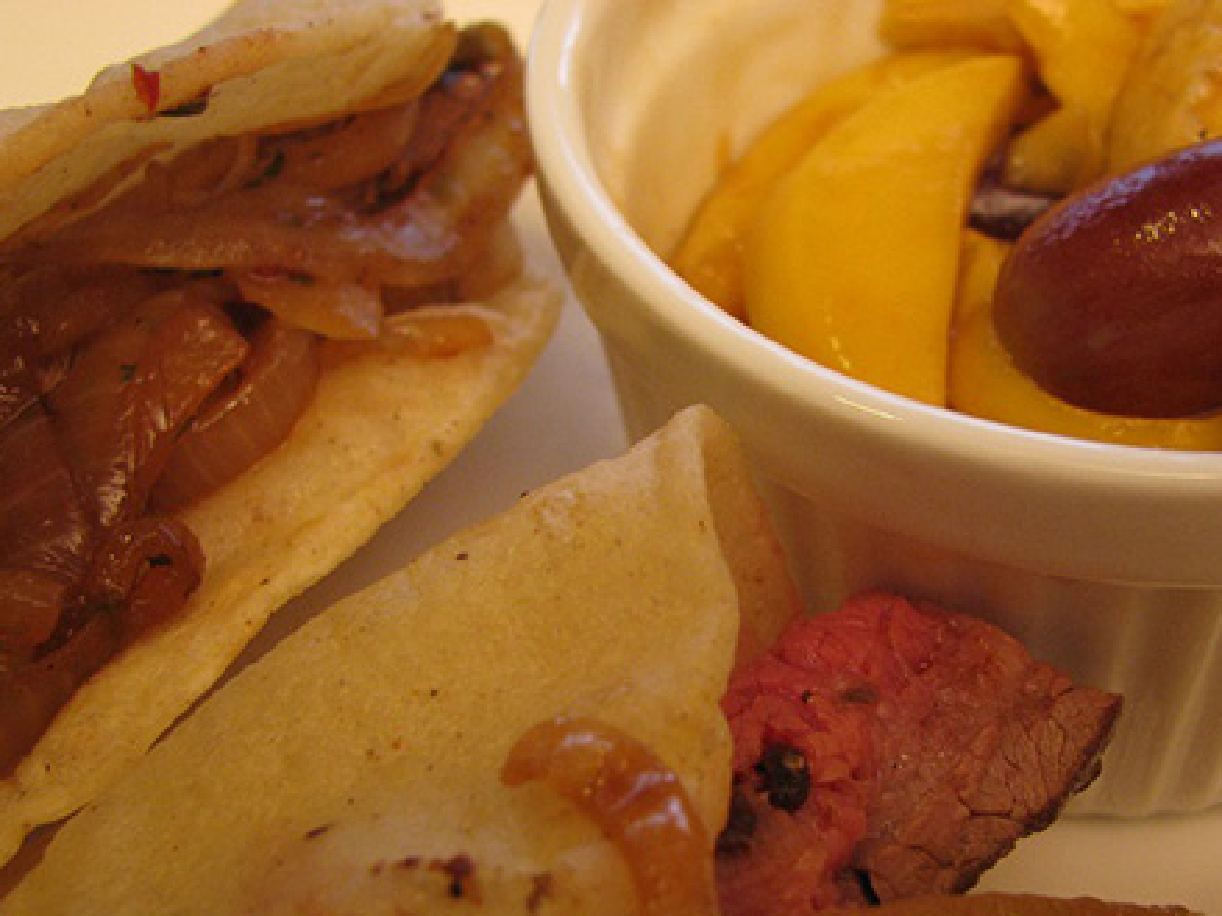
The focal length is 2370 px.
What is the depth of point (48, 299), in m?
0.185
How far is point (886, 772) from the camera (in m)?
0.156
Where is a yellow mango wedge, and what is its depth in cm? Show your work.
Pixel: (881, 229)
Endpoints: (816, 360), (972, 57)
Span in pixels = √((972 − 816)² + (360 − 57)²) = 341 px
True span ≈ 2.4 cm
Distance from the camera = focal length × true span / span in pixels = 2370 × 2.4 / 341 = 16.7 cm
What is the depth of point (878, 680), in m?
0.159
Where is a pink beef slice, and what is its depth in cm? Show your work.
Pixel: (894, 758)
Endpoints: (719, 839), (1112, 694)
Span in pixels = √((1112 − 719)² + (839 − 694)²) = 419 px
True span ≈ 2.8 cm
Distance from the camera = focal length × true span / span in pixels = 2370 × 2.8 / 419 = 15.8 cm
